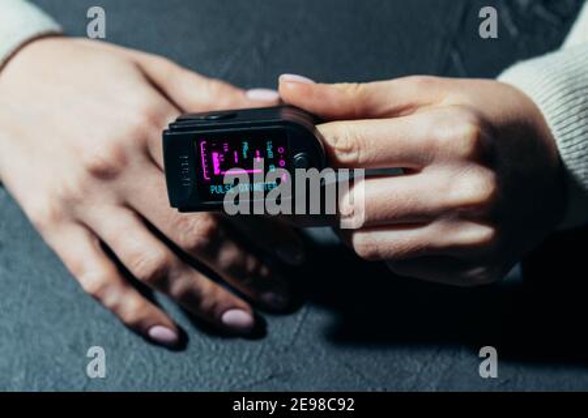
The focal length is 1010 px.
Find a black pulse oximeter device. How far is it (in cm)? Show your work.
Pixel: (235, 150)
Endpoints: (165, 170), (315, 128)
Span in the image = √((315 - 165)² + (170 - 128)²) = 156 px
Actual span ≈ 5.6 cm
Depth = focal length · actual span / span in the image = 1010 · 5.6 / 156 = 36.3 cm
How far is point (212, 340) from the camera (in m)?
0.42
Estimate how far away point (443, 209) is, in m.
0.38
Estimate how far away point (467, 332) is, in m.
0.42
